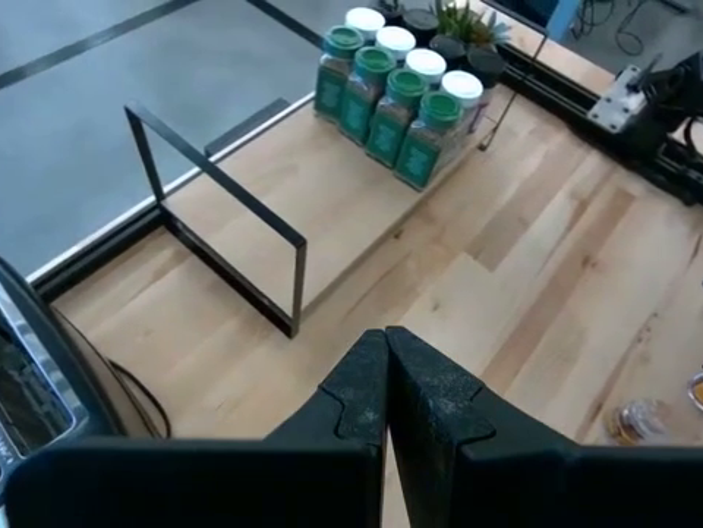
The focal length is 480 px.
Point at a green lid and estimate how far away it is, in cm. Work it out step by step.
Position in the image: (406, 81)
Endpoints: (387, 77), (421, 94)
Span in the image = √((421 - 387)² + (94 - 77)²) = 38 px
Physical span ≈ 4.0 cm
Distance = focal length × physical span / span in the image = 480 × 4.0 / 38 = 50.5 cm
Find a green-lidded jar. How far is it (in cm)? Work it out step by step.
Position in the image: (396, 110)
Endpoints: (374, 157), (412, 71)
Span in the image = √((412 - 374)² + (157 - 71)²) = 94 px
Physical span ≈ 10.5 cm
Distance = focal length × physical span / span in the image = 480 × 10.5 / 94 = 53.6 cm
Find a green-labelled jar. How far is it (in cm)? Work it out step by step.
Position in the image: (441, 110)
Endpoints: (407, 183), (447, 95)
Span in the image = √((447 - 407)² + (183 - 95)²) = 97 px
Physical span ≈ 10.5 cm
Distance = focal length × physical span / span in the image = 480 × 10.5 / 97 = 52.0 cm
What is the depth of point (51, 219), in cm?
144.4
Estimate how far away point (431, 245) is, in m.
0.580
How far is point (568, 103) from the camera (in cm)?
73.0
